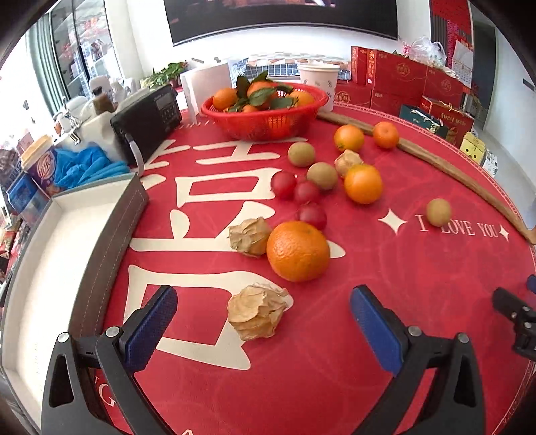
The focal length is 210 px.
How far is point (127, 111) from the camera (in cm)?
19.4
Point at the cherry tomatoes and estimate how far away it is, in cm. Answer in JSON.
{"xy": [312, 216], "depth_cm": 13.5}
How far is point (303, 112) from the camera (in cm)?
19.3
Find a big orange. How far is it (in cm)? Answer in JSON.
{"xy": [298, 251], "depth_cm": 10.3}
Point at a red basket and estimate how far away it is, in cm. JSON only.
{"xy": [265, 117], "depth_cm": 18.4}
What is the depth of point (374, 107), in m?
0.994
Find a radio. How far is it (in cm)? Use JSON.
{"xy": [147, 120], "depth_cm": 23.7}
